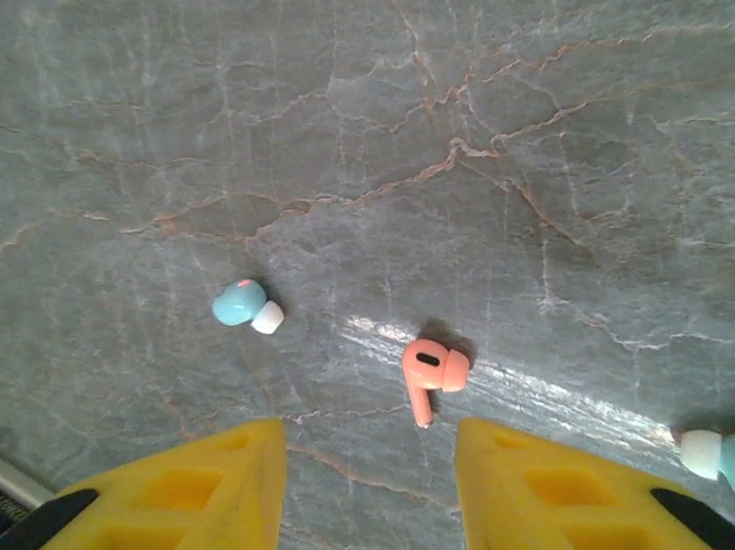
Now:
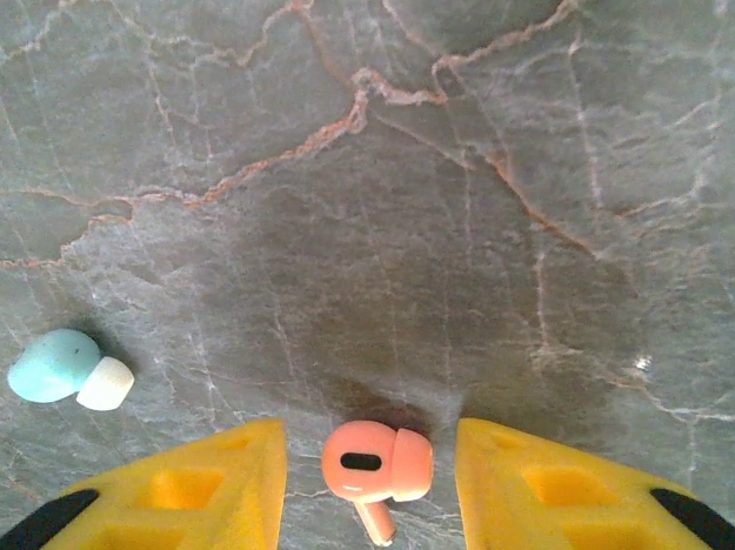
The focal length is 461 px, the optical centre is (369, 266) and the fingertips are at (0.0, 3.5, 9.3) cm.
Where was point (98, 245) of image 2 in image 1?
[282, 227]
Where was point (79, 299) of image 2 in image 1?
[260, 262]
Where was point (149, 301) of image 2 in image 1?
[307, 264]
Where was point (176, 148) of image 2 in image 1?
[345, 173]
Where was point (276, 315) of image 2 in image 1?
[387, 275]
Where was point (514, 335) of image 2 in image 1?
[529, 290]
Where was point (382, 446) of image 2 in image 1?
[441, 355]
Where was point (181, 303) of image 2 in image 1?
[327, 267]
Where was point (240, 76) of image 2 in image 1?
[389, 138]
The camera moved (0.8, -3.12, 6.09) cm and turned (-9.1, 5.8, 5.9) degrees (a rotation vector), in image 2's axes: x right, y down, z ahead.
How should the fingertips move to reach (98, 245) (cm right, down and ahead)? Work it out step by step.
Match in image 1: (282, 227)
Lens distortion: small
With the camera's turn undone = (282, 227) rotated by (9.1, -5.8, -5.9) degrees = (222, 162)
Parallax in x = 222 - 98 = 124 px
Pixels from centre = 222 - 369 = -147 px
Depth = (focal length * move right - pixels from centre * move ahead) / parallax = (461 * 0.8 - (-147) * 6.09) / 124 = (368.8 - (-895.23)) / 124 = 1264.03 / 124 = 10.2 cm
Right of the camera = (x - centre x) * depth / focal length = (98 - 369) * 10.2 / 461 = -6.0 cm
Down from the camera = (y - centre y) * depth / focal length = (245 - 266) * 10.2 / 461 = -0.5 cm
From the fingertips = (right, down, depth) - fingertips = (-6.0, -0.5, 10.2) - (0.0, 3.5, 9.3) = (-6.0, -4.0, 0.9) cm
Is that point where the fingertips would close? no
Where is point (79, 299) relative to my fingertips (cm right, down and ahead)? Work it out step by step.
Match in image 1: (260, 262)
Lens distortion: small
With the camera's turn undone = (260, 262) rotated by (9.1, -5.8, -5.9) degrees = (204, 201)
Parallax in x = 204 - 79 = 125 px
Pixels from centre = 204 - 369 = -165 px
Depth = (focal length * move right - pixels from centre * move ahead) / parallax = (461 * 0.8 - (-165) * 6.09) / 125 = (368.8 - (-1004.85)) / 125 = 1373.65 / 125 = 11.0 cm
Right of the camera = (x - centre x) * depth / focal length = (79 - 369) * 11.0 / 461 = -6.9 cm
Down from the camera = (y - centre y) * depth / focal length = (299 - 266) * 11.0 / 461 = 0.8 cm
From the fingertips = (right, down, depth) - fingertips = (-6.9, 0.8, 11.0) - (0.0, 3.5, 9.3) = (-6.9, -2.7, 1.7) cm
Is that point where the fingertips would close? no
